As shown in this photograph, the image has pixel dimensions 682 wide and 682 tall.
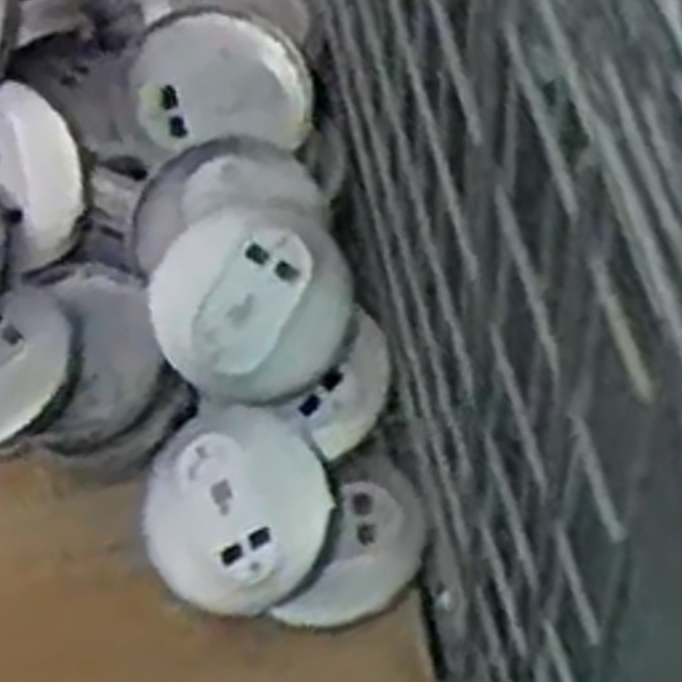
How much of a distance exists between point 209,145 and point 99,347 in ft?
0.494

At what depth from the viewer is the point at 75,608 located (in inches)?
44.47

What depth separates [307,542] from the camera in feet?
3.623

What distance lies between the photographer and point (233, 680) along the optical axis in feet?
3.670

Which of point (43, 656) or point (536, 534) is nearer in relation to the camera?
point (536, 534)

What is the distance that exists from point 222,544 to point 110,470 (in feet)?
0.291

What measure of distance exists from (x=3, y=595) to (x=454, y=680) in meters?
0.299

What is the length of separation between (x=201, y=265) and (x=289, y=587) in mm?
214

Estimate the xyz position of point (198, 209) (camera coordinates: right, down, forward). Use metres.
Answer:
(-0.093, -0.086, 1.125)

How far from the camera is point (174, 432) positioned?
1.115m

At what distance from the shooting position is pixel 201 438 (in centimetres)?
111.2

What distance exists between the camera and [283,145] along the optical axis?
1.186 m

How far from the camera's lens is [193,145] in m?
1.144

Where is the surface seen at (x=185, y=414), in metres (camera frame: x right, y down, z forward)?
(-0.101, 0.047, 1.120)

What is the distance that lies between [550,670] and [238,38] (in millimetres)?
516

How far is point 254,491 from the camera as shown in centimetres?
110.8

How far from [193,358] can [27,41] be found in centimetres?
25.1

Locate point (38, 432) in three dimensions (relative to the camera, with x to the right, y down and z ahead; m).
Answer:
(-0.197, 0.060, 1.124)

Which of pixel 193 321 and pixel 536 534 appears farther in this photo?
pixel 193 321

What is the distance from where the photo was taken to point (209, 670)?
1120mm
